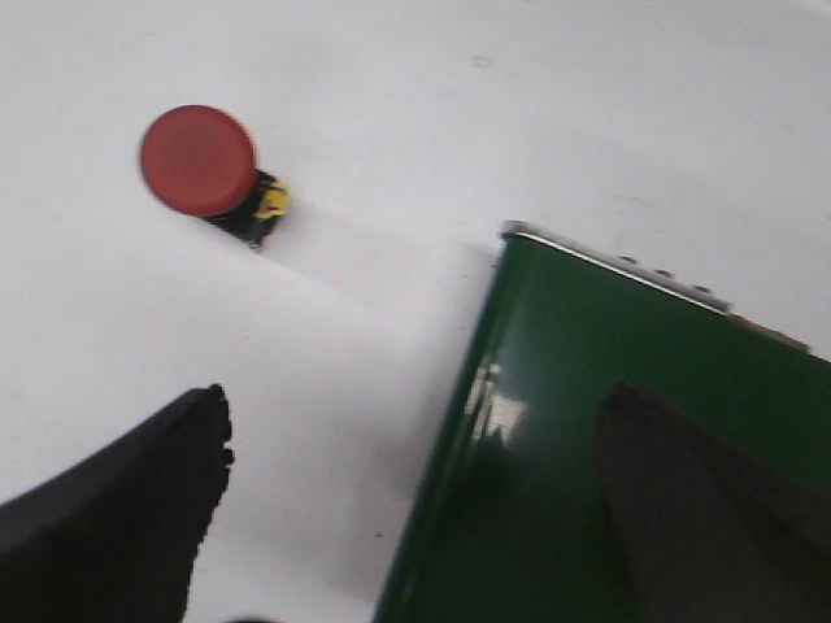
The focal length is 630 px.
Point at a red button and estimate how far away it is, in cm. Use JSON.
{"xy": [198, 152], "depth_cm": 21.5}
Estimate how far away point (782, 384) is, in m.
0.23
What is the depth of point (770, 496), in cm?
7.6
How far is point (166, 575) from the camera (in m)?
0.09
